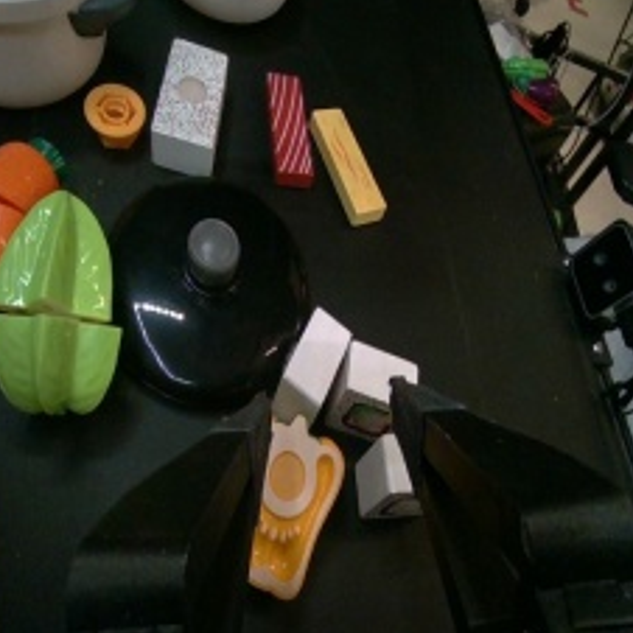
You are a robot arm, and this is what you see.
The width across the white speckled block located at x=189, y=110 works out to 4 cm.
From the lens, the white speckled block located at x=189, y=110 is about 28 cm away.
